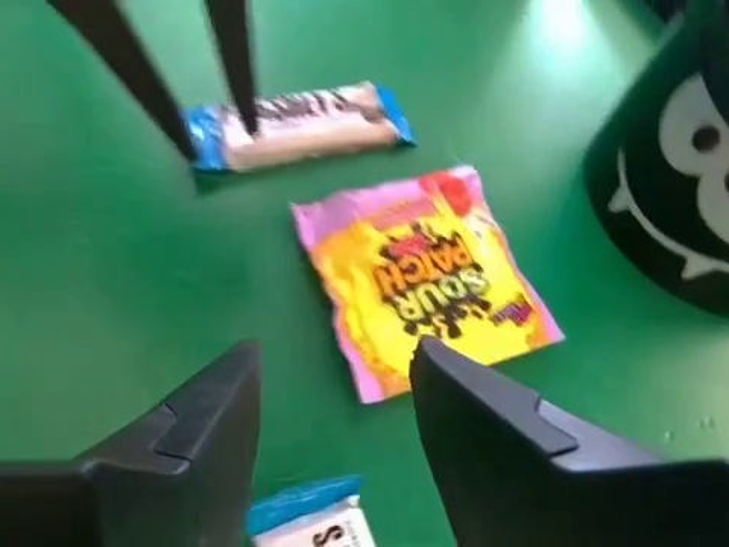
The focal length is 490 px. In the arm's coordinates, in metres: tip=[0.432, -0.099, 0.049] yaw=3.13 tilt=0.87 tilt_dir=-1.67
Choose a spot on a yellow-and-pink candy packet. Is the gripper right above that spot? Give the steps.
Yellow-and-pink candy packet: at (403, 240)
Going straight down, the gripper lands at: (311, 411)
Offset right in the image ≈ 0.031 m
Offset up in the image ≈ 0.056 m
Image right, in the arm's axes = (cos(yaw), sin(yaw)) = (cos(3.13), sin(3.13)) = (-1.000, 0.012)
Image up, in the arm's axes = (-sin(yaw), cos(yaw)) = (-0.012, -1.000)
Move = offset right * image right + offset up * image up = 0.031 * (-1.000, 0.012) + 0.056 * (-0.012, -1.000) = (-0.032, -0.056) m
Target = tip + move = (0.432, -0.099) + (-0.032, -0.056) = (0.400, -0.155) m
Length of the move = sqrt((-0.032)^2 + (-0.056)^2) = 0.064 m
Lined up (within 0.02 m)? 0.064 >= 0.02, so no
